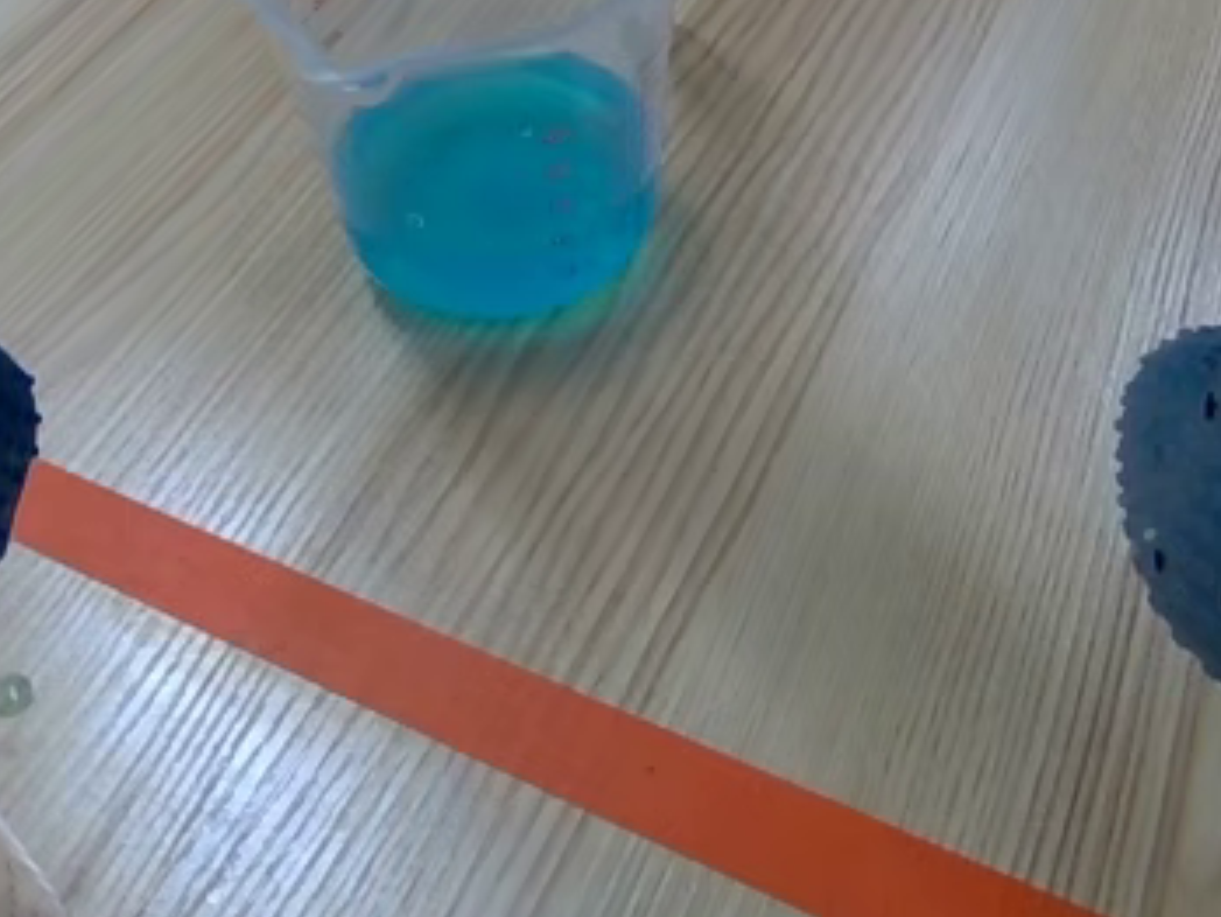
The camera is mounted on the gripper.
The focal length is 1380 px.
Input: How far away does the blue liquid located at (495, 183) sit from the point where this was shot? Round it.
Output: Maybe 28 centimeters.
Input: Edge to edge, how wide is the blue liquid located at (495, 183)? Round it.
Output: Maybe 7 centimeters.
